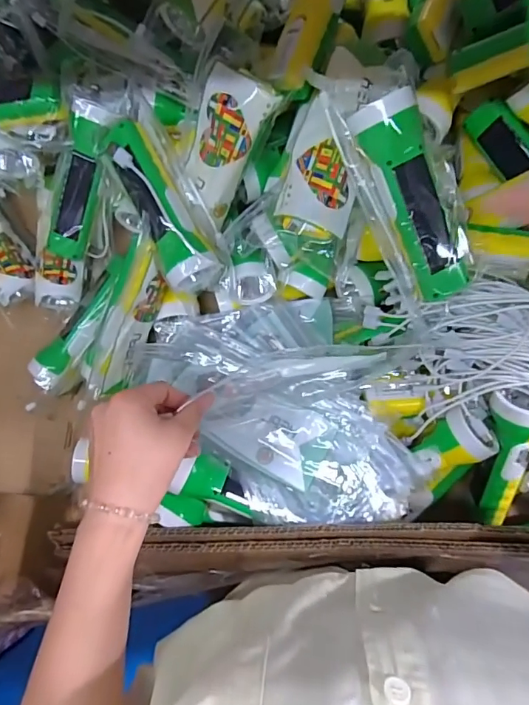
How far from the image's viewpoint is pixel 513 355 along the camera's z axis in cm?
39.1

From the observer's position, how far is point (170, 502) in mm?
449

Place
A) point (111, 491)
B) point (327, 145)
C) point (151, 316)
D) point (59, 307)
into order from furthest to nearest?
point (59, 307) → point (151, 316) → point (327, 145) → point (111, 491)

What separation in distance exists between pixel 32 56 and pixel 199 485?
47.9cm

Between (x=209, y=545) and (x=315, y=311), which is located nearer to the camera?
(x=209, y=545)

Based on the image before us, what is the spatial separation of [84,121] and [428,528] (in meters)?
0.494

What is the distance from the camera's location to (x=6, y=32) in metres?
0.504

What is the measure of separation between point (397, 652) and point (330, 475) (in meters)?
0.226

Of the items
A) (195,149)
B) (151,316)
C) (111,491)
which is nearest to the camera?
(111,491)

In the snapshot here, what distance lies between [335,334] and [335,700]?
336 mm

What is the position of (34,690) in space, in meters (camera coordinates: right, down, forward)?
(-0.138, 0.203, 0.276)

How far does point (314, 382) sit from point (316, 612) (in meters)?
0.212

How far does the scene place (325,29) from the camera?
409mm

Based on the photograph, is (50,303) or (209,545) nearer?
(209,545)

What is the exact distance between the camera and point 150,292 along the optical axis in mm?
473

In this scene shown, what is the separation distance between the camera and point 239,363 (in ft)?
1.569

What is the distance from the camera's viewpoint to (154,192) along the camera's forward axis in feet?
1.419

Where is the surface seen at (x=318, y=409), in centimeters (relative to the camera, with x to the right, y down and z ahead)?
(5.2, 5.5, 44.4)

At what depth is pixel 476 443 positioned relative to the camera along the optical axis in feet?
1.319

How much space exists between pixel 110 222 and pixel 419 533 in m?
0.449

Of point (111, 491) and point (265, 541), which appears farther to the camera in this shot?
point (265, 541)

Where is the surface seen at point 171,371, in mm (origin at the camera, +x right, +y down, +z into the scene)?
(-97, 20, 479)

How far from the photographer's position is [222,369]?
479 millimetres
